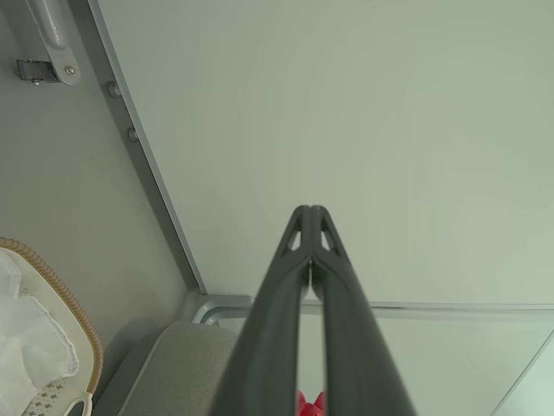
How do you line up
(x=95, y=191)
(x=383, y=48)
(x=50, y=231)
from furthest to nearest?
1. (x=95, y=191)
2. (x=50, y=231)
3. (x=383, y=48)

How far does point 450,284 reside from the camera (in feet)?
2.440

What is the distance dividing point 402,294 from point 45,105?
37.24 inches

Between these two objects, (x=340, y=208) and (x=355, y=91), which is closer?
(x=355, y=91)

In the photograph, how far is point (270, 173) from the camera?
2.154 ft

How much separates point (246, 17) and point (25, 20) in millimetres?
371

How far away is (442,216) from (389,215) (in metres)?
0.123

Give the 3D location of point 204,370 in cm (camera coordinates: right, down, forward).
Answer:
(-15.4, 34.8, 61.8)

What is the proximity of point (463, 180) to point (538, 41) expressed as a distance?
27.5 cm

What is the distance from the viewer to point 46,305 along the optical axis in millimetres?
398

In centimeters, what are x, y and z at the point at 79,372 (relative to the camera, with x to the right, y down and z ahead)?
(-30.5, 25.5, 45.1)

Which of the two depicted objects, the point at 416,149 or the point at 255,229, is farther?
the point at 255,229

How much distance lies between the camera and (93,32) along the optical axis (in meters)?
0.603

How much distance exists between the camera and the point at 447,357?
89.1 cm

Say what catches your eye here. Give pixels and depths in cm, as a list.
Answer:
- basket (70, 312): 41.5 cm

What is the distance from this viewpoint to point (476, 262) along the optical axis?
679mm

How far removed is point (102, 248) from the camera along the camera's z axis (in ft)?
2.094

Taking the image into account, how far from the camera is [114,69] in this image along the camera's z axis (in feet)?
1.924
